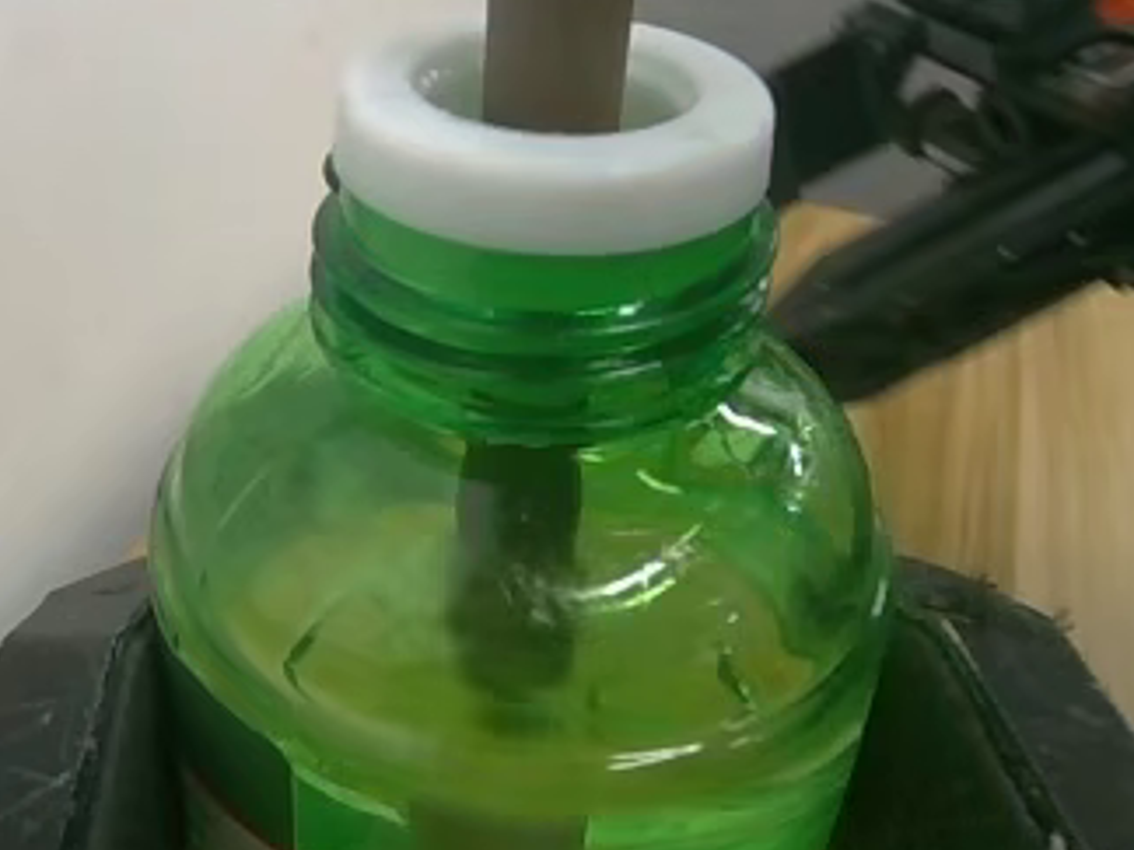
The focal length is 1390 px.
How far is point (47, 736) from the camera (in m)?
0.071
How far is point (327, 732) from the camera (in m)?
0.073
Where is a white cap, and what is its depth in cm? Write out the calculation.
Location: (680, 173)
Edges: (337, 141), (771, 141)
Span in the image = 771 - 337 = 434 px
True span: about 2.1 cm
Distance = focal length * true span / span in the image = 1390 * 2.1 / 434 = 6.7 cm
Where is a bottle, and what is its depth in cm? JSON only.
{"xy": [516, 547], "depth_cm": 7.1}
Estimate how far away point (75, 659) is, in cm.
7.8
